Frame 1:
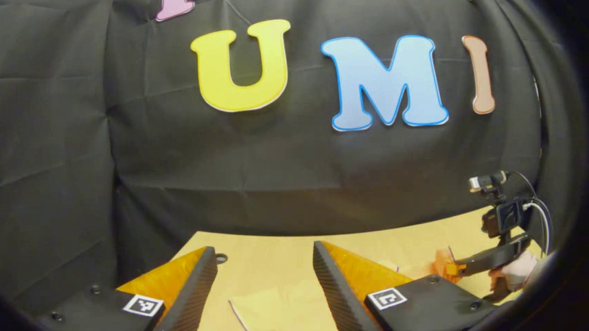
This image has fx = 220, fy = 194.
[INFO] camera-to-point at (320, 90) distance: 68 centimetres
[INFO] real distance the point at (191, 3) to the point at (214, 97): 69 centimetres
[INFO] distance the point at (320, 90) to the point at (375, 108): 19 centimetres
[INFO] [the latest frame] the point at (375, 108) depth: 65 centimetres
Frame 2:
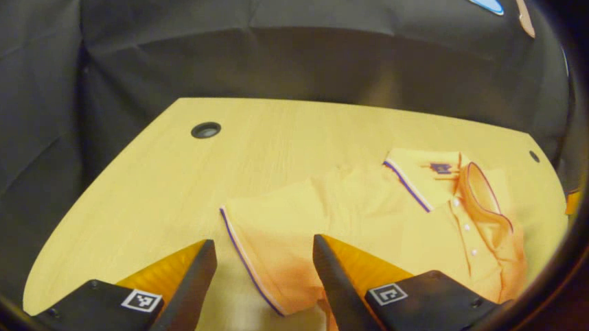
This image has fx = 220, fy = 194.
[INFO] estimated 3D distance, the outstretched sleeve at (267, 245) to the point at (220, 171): 15 centimetres
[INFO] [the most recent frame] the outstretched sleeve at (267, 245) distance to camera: 21 centimetres
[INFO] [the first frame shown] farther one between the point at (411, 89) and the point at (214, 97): the point at (214, 97)
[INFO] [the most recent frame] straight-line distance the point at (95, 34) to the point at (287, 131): 78 centimetres
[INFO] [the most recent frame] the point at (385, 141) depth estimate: 38 centimetres
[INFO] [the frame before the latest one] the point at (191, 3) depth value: 73 centimetres
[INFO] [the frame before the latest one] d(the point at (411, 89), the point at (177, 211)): 103 centimetres
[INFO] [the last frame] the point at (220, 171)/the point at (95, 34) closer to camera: the point at (220, 171)
